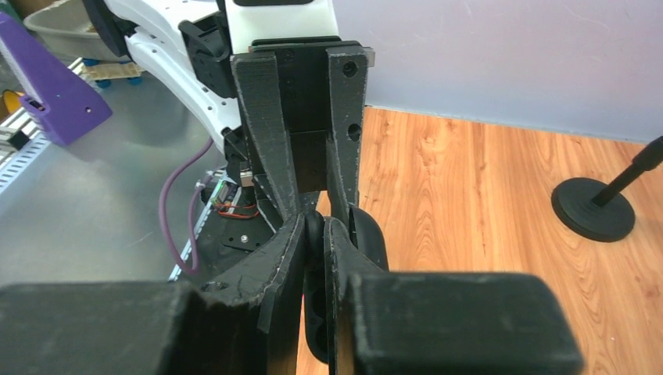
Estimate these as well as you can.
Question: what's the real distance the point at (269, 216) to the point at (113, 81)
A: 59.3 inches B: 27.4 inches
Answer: B

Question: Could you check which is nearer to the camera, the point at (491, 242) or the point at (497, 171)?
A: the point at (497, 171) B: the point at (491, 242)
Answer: B

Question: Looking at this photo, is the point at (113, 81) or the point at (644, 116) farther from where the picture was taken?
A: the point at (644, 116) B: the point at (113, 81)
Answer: B

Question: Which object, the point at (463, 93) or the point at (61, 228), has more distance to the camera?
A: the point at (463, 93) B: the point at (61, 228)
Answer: A

